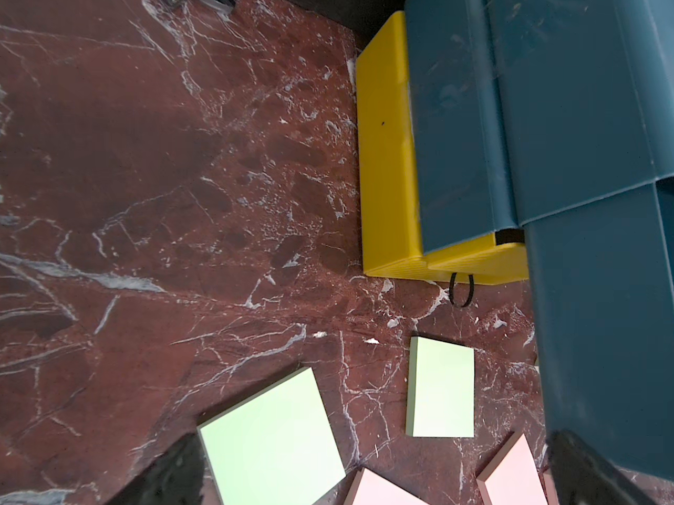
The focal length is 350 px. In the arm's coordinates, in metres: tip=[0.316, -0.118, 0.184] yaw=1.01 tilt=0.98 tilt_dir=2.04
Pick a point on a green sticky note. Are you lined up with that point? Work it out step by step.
Green sticky note: at (270, 442)
Where the gripper would land if it went straight down: (211, 404)
Gap right in the image ≈ 0.037 m
Gap up in the image ≈ -0.023 m
Image right, in the arm's axes = (cos(yaw), sin(yaw)) = (cos(1.01), sin(1.01)) = (0.532, 0.847)
Image up, in the arm's axes = (-sin(yaw), cos(yaw)) = (-0.847, 0.532)
Move = gap right × image right + gap up × image up = 0.037 × (0.532, 0.847) + (-0.023) × (-0.847, 0.532) = (0.039, 0.019) m
New position = tip + move = (0.316, -0.118) + (0.039, 0.019) = (0.355, -0.099) m
Distance to move = √(0.039² + 0.019²) = 0.043 m
Lined up (within 0.02 m)? 0.043 ≥ 0.02, so no
